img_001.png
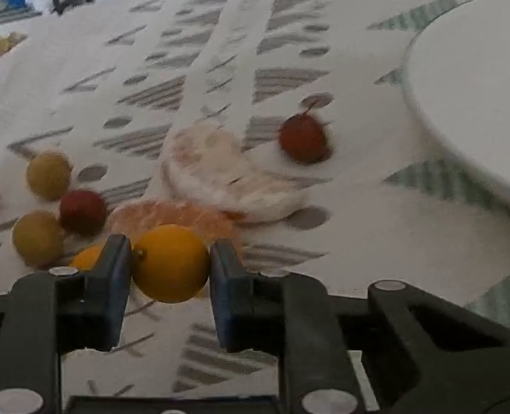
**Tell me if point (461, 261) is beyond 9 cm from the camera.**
Yes

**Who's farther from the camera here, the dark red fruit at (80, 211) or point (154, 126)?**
point (154, 126)

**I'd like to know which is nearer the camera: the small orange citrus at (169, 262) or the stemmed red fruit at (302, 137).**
small orange citrus

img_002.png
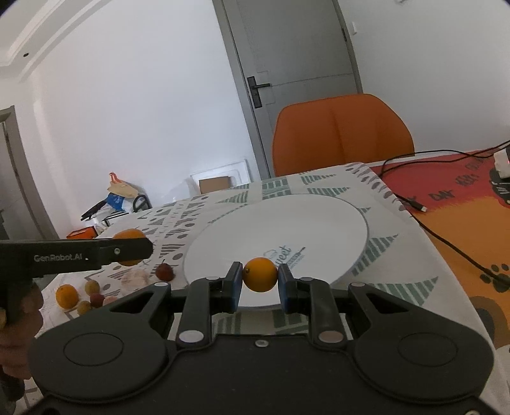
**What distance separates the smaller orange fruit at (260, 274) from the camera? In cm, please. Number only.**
12.2

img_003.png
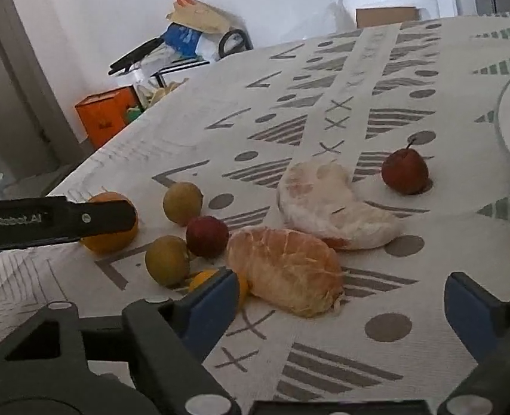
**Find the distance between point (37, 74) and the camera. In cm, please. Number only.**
241.7

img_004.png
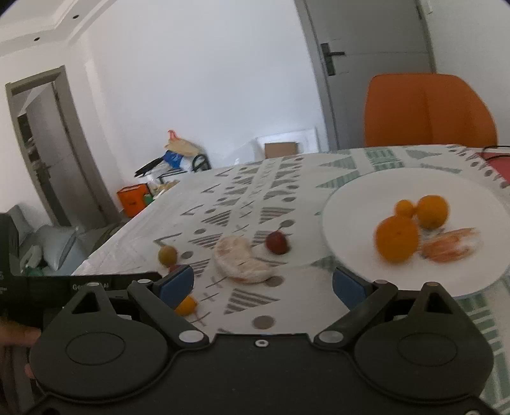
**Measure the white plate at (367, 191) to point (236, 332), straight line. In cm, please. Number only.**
21.0

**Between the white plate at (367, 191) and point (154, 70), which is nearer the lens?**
white plate at (367, 191)

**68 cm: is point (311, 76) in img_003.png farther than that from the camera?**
No

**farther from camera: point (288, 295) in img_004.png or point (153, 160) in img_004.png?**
point (153, 160) in img_004.png

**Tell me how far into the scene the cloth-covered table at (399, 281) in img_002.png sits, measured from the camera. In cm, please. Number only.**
19.6

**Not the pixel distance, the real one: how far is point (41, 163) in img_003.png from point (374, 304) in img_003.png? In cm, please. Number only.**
302.4

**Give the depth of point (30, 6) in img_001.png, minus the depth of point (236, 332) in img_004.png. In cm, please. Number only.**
148.6

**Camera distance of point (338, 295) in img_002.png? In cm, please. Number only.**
8.7

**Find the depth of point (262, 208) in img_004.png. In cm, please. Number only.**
34.4

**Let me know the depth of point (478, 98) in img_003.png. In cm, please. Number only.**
27.2

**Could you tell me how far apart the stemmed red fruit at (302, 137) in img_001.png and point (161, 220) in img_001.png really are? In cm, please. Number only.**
8.1

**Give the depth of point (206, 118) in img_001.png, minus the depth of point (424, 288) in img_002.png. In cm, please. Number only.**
14.7

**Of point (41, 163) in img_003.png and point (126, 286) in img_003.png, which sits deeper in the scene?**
point (41, 163) in img_003.png

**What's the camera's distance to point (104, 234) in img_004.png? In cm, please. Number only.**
224.9

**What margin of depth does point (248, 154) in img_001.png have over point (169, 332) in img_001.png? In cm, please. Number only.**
7.9

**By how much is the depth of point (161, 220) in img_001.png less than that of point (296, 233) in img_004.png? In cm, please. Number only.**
4.7

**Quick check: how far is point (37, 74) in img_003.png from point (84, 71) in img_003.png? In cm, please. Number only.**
31.2

